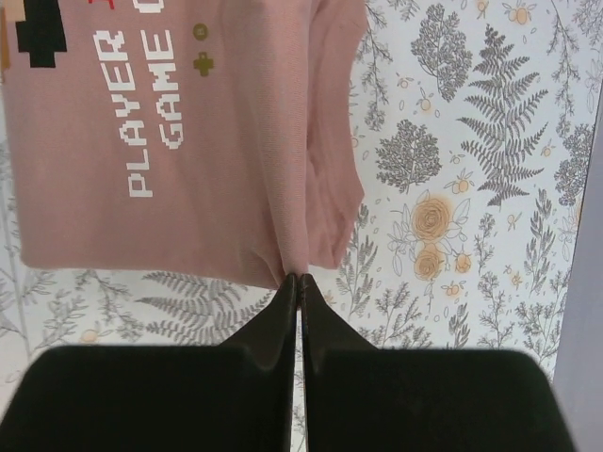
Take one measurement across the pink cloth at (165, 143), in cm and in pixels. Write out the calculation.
Real span ≈ 21.2 cm
Endpoints: (9, 143), (350, 143)
Span in the image = 350 − 9 = 341 px
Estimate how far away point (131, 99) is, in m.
0.176
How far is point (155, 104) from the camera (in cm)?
17.7
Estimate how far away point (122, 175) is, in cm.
18.8
